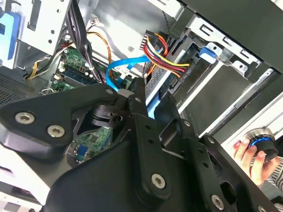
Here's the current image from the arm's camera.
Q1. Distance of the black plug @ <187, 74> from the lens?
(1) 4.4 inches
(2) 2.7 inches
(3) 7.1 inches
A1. 3

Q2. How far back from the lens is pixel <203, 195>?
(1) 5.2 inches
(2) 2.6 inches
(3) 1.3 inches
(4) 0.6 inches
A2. 2

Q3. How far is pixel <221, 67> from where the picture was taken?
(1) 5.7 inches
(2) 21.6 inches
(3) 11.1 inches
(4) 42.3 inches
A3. 3

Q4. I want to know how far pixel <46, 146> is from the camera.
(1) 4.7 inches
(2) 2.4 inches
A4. 2

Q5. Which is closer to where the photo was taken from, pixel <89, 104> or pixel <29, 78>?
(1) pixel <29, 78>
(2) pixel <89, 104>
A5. 2

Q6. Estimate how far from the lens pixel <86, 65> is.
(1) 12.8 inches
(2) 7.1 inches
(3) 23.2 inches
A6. 1

